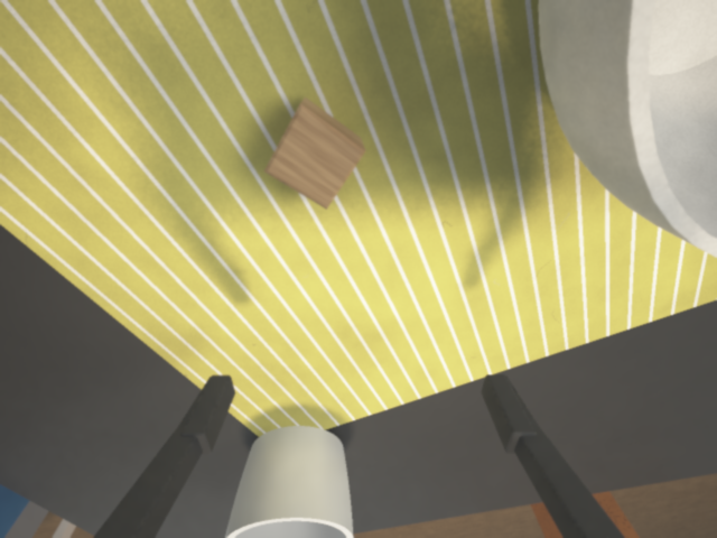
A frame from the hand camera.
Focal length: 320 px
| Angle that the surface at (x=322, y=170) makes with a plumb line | 90 deg |
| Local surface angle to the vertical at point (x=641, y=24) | 90 deg |
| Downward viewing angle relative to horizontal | 57 deg |
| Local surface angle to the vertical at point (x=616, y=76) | 1 deg |
